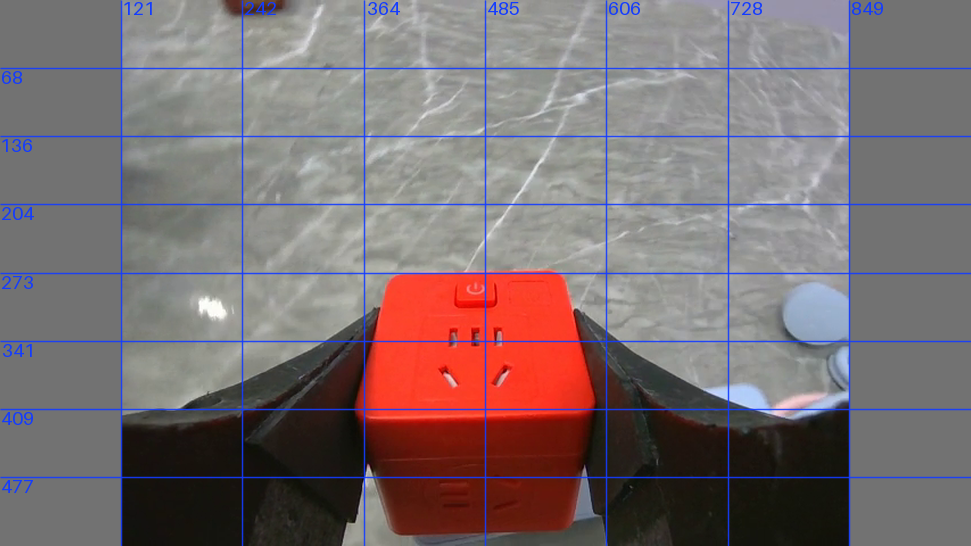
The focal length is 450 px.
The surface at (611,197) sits 13.6 inches from the camera.
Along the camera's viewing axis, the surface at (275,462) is 3.0 inches out.
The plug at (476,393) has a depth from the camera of 4.3 inches.
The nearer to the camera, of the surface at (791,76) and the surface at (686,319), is the surface at (686,319).
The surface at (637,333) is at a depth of 10.8 inches.
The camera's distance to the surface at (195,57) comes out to 15.1 inches.
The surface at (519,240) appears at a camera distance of 12.1 inches.
